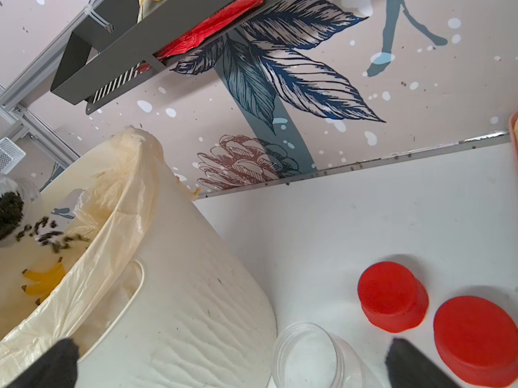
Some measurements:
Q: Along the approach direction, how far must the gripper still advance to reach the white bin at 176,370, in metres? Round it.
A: roughly 0.13 metres
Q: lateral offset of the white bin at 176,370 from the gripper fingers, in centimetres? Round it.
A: left 5 centimetres
